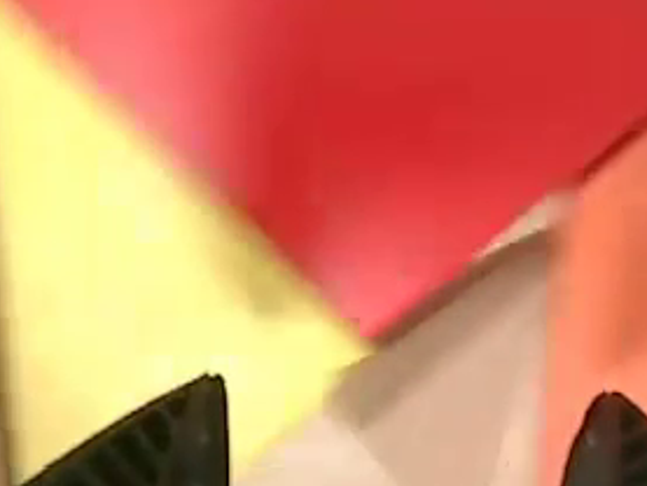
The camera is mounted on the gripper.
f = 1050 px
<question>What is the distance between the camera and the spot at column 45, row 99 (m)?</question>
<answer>The camera sees the spot at column 45, row 99 at a depth of 0.128 m.</answer>
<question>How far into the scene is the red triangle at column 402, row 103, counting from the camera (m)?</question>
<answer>The depth of the red triangle at column 402, row 103 is 0.126 m.</answer>
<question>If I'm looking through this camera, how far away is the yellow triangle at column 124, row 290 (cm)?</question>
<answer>The yellow triangle at column 124, row 290 has a depth from the camera of 13.7 cm.</answer>
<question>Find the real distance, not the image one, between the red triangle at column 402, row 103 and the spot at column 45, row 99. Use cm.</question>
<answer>The direct distance between the red triangle at column 402, row 103 and the spot at column 45, row 99 works out to 4.3 cm.</answer>
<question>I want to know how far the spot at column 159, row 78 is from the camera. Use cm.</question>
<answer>The spot at column 159, row 78 lies at roughly 12.7 cm from the camera.</answer>
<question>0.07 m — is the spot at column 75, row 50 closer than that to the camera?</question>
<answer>No.</answer>
